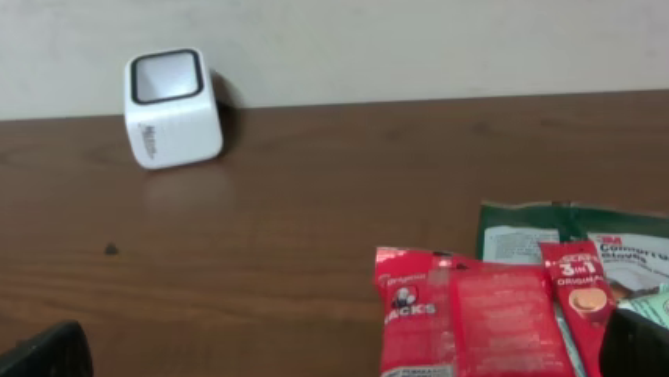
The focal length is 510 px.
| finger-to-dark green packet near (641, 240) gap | 0.322 meters. |
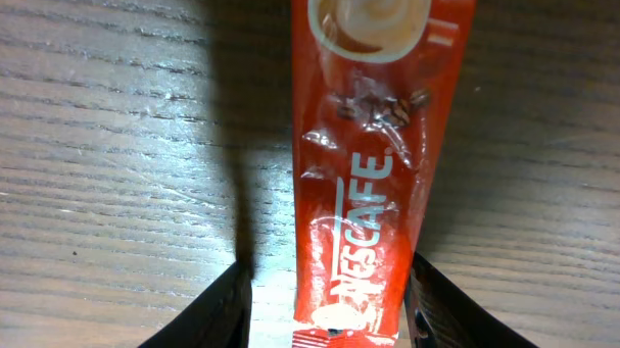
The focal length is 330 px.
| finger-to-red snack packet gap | 0.071 meters. |
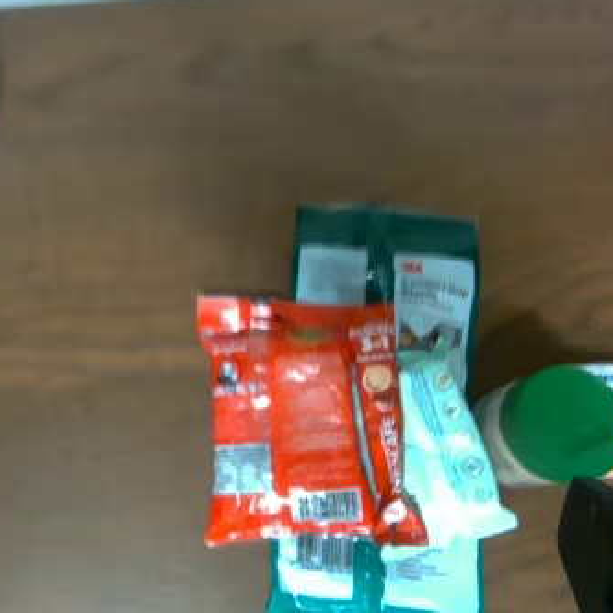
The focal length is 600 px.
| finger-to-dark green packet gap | 0.375 meters. |
